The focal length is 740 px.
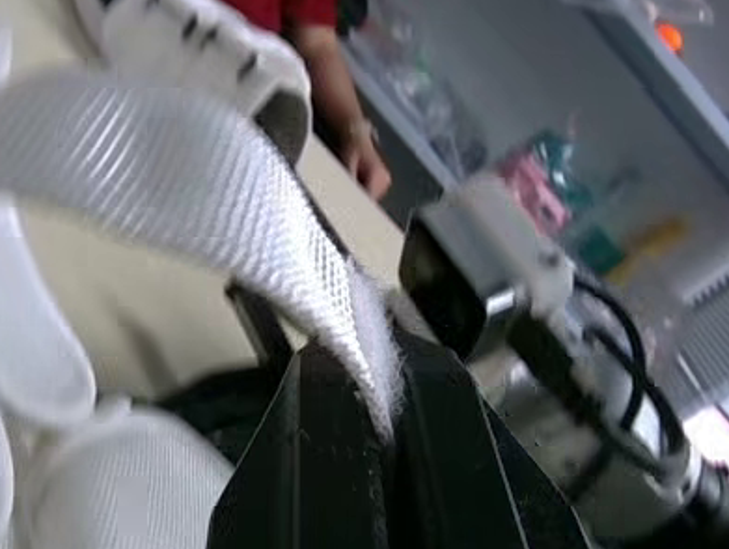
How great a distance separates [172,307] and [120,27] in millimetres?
189

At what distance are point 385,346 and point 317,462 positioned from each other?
1.8cm

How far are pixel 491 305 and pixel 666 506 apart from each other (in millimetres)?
144

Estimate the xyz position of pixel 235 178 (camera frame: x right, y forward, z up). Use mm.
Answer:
(-12, 69, 9)

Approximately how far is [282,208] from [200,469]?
0.110m

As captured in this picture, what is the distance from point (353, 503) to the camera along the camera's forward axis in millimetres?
61

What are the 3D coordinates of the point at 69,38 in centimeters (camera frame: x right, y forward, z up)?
(-16.9, 41.1, 13.5)

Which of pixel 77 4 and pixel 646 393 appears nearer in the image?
pixel 646 393

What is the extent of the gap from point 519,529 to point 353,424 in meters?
0.017

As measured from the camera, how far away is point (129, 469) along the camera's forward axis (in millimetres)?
144

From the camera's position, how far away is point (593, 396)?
0.234 meters

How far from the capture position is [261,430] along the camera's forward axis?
0.068m

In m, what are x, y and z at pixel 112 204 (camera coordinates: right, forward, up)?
(-0.022, 0.062, 0.006)

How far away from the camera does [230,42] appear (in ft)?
1.324

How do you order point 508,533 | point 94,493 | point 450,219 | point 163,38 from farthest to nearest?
point 163,38 → point 450,219 → point 94,493 → point 508,533

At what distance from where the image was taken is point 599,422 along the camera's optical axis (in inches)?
9.37

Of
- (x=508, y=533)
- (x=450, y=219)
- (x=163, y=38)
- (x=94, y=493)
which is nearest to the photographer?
(x=508, y=533)

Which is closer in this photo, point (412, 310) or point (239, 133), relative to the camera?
point (239, 133)

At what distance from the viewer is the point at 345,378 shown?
2.88 inches

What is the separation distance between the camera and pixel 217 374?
0.228m

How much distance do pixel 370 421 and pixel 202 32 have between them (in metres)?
0.376

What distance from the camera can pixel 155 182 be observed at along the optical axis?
65mm

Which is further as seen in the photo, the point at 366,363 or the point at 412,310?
the point at 412,310
